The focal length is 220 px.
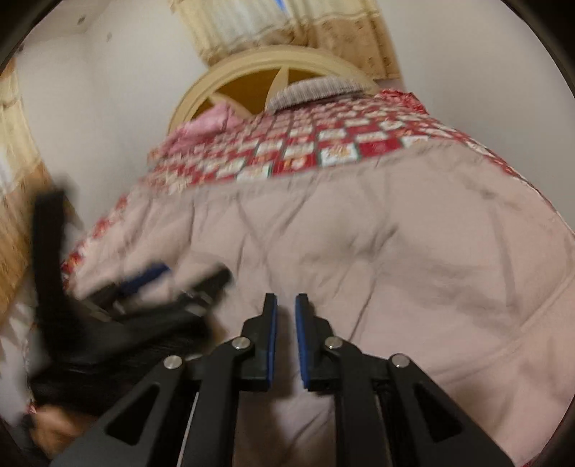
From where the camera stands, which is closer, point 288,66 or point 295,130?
point 295,130

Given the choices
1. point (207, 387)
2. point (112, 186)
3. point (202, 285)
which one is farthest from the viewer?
point (112, 186)

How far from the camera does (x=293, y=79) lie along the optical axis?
124.6 centimetres

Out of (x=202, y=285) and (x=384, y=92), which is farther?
(x=384, y=92)

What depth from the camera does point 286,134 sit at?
2.045ft

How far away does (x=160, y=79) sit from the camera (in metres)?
1.248

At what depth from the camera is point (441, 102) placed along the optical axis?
44.24 inches

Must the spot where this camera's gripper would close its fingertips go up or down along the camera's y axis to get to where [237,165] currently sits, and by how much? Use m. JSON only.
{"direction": "up", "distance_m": 0.233}

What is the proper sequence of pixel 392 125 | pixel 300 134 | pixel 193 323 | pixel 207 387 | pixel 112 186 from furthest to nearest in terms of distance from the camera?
pixel 112 186 > pixel 300 134 > pixel 392 125 > pixel 193 323 > pixel 207 387

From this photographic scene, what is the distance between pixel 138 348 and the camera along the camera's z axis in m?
0.081

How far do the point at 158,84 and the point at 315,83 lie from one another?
1.346 m

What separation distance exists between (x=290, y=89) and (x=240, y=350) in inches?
54.54

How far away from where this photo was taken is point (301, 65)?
1158 millimetres

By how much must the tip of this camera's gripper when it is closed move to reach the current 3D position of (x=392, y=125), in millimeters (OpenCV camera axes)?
(289, -352, 340)

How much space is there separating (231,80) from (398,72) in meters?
1.243

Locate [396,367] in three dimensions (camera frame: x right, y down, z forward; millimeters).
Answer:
(43, 47, 66)

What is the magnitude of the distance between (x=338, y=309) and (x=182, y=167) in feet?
2.763

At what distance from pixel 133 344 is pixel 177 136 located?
1489 mm

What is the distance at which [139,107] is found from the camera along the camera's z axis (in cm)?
139.3

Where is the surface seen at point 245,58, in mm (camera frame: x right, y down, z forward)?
(-264, -1341, 1146)

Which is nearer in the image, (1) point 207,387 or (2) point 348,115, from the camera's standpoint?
(1) point 207,387

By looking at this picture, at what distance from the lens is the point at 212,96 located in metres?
1.377

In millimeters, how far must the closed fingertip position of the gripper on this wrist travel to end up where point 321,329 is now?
38

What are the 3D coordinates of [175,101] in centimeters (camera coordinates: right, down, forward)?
(-89.8, -120.1, 140.5)

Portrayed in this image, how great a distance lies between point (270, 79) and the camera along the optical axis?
1260 millimetres

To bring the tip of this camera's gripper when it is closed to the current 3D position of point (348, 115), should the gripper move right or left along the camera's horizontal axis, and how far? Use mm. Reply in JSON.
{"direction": "right", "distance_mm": 233}

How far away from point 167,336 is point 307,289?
0.092 m
